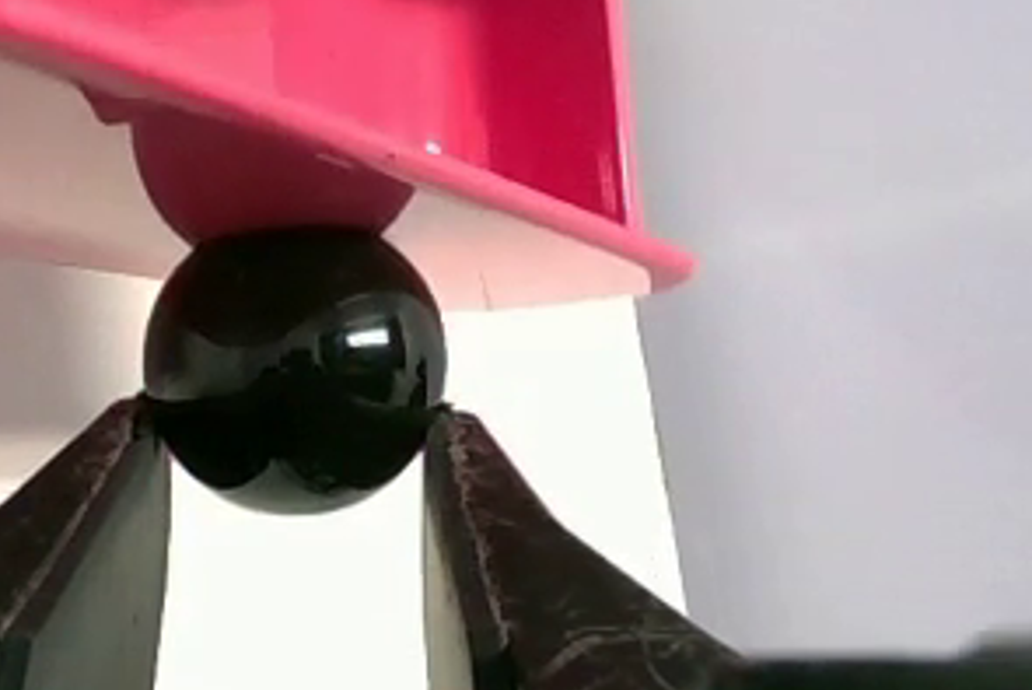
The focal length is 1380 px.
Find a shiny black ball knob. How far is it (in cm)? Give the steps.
Location: (295, 352)
Edge pixels: (144, 383), (444, 361)
Apparent span = √((444 - 144)² + (383 - 361)²) = 301 px
True span ≈ 2.9 cm
Depth = focal length × true span / apparent span = 1380 × 2.9 / 301 = 13.3 cm
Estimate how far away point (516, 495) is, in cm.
11.3
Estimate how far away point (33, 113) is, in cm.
9.5
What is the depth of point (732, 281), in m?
0.595
